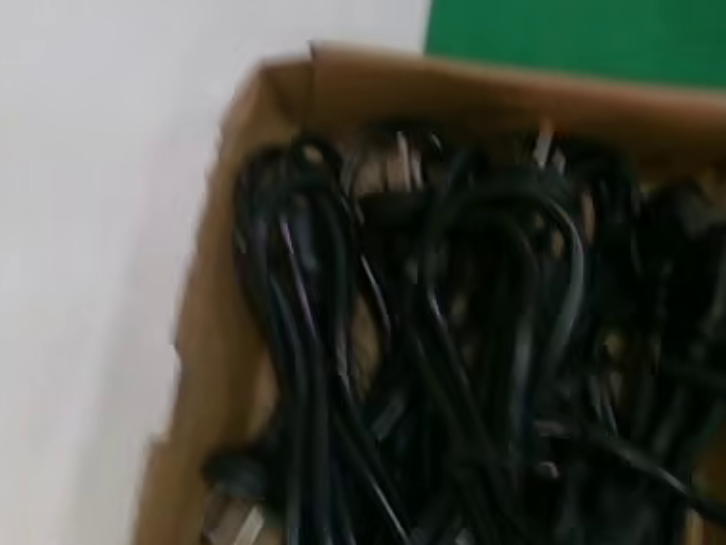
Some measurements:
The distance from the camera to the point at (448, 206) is 26.8 cm.
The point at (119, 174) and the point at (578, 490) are 22.5 cm apart.
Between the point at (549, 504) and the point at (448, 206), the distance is 10.5 cm.
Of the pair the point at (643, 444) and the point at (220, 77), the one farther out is the point at (220, 77).
